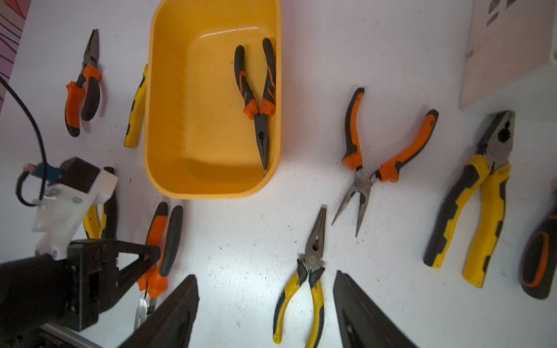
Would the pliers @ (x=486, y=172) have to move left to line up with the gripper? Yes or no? Yes
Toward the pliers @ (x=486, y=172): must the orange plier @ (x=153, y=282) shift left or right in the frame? Right
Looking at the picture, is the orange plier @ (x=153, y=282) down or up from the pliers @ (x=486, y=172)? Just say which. Down
